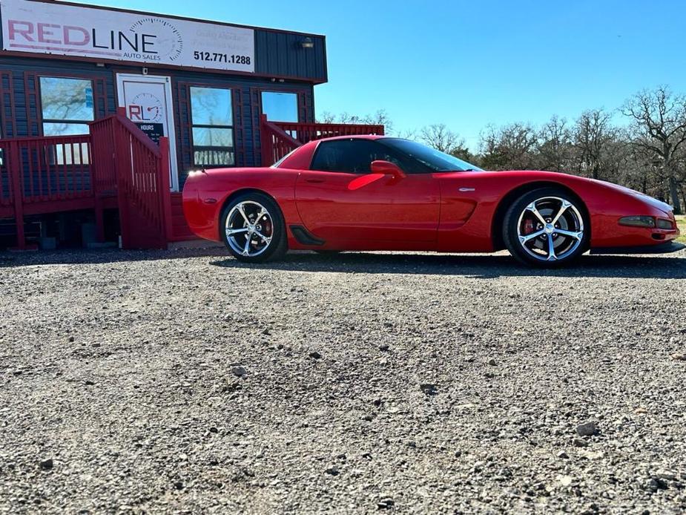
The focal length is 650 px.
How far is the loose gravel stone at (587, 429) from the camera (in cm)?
212.1
